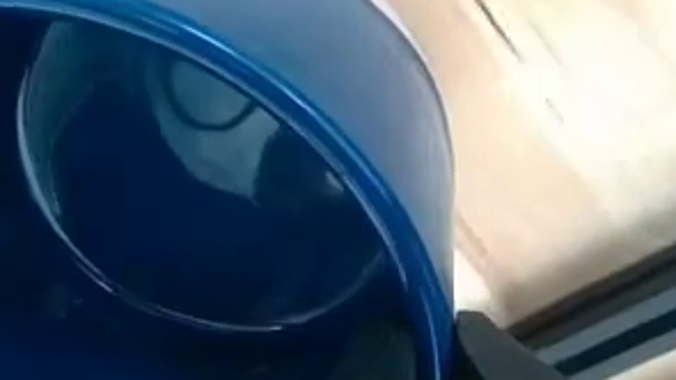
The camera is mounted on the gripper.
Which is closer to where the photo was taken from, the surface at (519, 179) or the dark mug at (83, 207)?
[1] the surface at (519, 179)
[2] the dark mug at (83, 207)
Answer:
2
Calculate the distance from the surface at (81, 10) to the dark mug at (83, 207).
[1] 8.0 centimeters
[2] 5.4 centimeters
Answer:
1
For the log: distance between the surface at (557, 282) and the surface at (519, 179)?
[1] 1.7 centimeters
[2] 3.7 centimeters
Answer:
2
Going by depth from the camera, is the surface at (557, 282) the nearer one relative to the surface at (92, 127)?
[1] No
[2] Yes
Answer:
1
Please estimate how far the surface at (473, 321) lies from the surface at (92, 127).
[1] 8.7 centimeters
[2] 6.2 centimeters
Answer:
1
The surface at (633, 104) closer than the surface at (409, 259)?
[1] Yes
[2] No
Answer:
2
